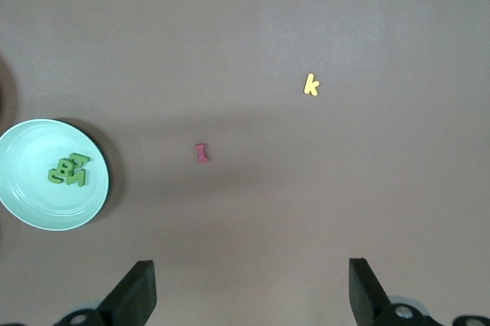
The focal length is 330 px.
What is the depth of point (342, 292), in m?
0.636
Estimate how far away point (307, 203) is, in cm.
59.8
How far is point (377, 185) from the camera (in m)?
0.592
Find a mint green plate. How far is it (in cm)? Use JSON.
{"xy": [32, 146], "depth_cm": 56.5}
